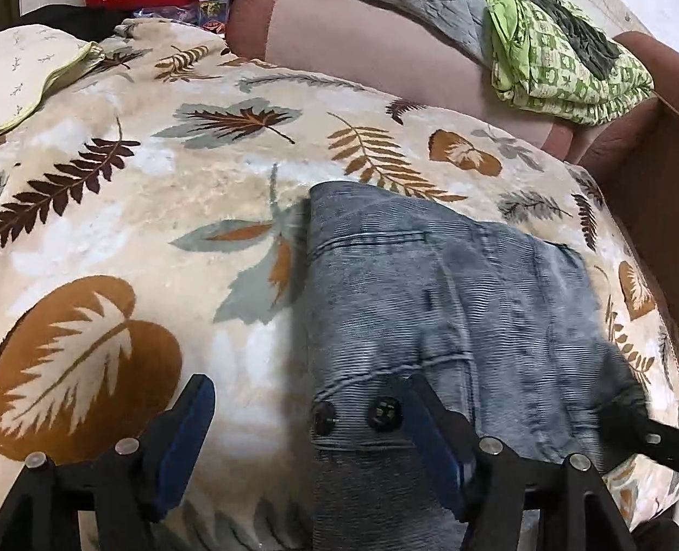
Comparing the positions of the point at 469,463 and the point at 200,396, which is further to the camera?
the point at 200,396

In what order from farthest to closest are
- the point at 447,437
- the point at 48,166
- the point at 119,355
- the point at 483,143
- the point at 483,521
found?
the point at 483,143, the point at 48,166, the point at 119,355, the point at 447,437, the point at 483,521

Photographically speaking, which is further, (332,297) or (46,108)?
(46,108)

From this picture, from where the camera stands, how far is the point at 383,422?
0.377 ft

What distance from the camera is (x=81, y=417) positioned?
0.387ft

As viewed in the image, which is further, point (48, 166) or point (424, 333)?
point (48, 166)

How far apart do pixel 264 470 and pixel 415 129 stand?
1.463 ft

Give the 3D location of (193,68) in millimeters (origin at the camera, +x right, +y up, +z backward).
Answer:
(-219, 332, -416)

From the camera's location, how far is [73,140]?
0.21 m

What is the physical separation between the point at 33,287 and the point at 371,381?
0.689 feet

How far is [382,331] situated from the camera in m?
0.14

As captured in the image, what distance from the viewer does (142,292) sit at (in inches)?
6.83

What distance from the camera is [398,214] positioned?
0.20m

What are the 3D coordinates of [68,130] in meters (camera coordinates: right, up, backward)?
(-0.235, 0.135, -0.202)

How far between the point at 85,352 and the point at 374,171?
29.5cm

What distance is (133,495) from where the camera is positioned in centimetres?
5.0

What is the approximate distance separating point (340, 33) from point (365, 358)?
0.59 meters

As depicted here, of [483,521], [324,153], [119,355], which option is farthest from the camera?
[324,153]

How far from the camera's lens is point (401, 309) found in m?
0.15

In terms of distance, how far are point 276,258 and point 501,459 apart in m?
0.18

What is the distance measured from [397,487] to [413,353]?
58 mm

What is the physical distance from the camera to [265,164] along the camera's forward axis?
277 mm

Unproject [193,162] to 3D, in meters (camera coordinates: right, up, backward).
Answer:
(-0.124, 0.100, -0.257)
